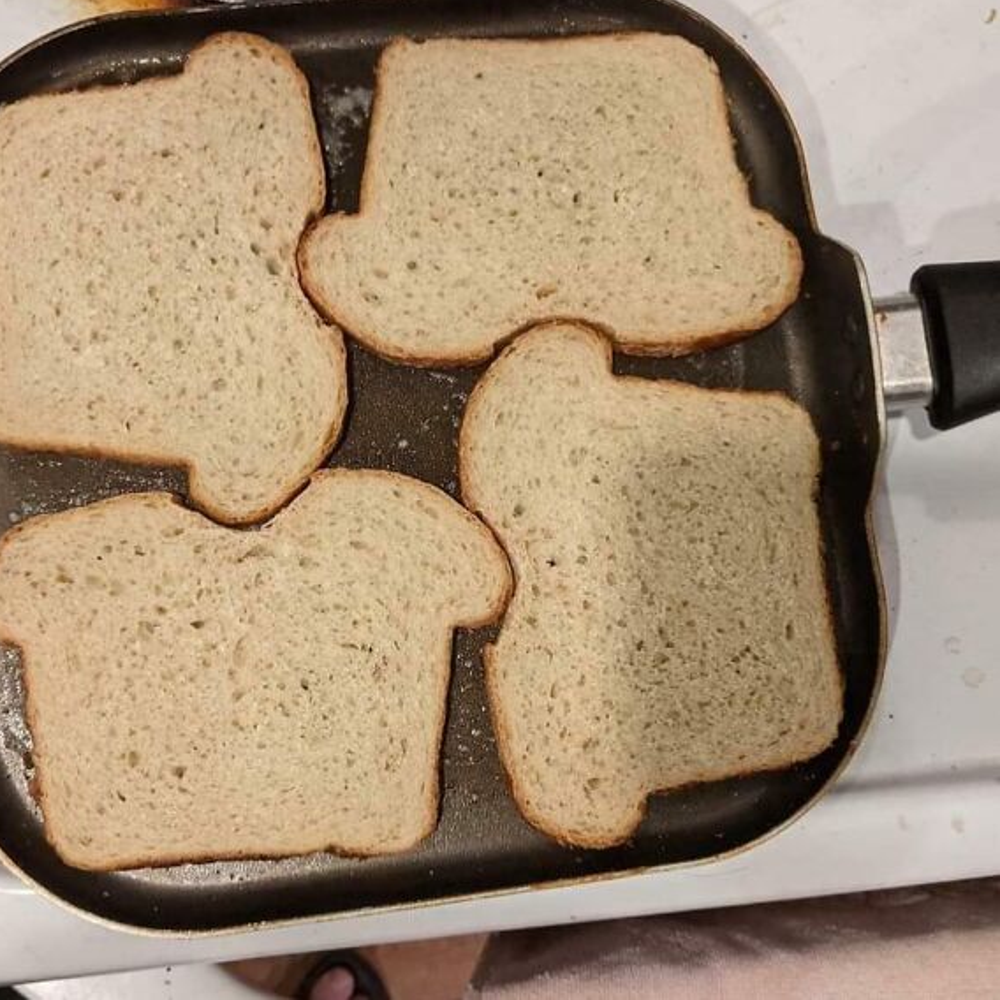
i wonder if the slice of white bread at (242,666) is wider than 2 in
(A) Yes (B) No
A
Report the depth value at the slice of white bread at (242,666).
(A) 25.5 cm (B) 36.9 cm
B
